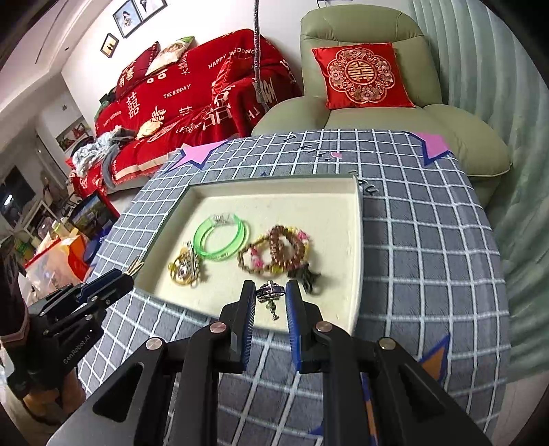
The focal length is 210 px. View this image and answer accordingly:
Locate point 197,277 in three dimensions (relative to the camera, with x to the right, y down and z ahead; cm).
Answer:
(-9.5, 5.7, 27.0)

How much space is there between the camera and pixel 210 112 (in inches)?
33.17

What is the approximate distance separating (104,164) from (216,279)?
1.903 m

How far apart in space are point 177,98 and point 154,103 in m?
0.302

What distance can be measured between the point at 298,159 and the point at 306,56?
37.04 inches

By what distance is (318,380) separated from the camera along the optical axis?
0.526 feet

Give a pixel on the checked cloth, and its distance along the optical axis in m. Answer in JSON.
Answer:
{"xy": [428, 257], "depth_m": 0.200}

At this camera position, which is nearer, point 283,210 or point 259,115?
point 283,210

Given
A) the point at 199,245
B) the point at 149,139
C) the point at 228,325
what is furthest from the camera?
the point at 149,139

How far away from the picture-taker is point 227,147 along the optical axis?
51.0 centimetres

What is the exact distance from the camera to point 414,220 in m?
0.235

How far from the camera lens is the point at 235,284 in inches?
9.80

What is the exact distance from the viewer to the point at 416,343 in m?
0.150

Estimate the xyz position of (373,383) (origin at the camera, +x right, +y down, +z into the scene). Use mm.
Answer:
(36, 51, 53)

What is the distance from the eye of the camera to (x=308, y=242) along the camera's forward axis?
0.253 meters

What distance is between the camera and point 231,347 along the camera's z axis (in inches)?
2.70

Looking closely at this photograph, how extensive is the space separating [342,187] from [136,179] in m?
1.697

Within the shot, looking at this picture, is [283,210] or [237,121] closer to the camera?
[283,210]
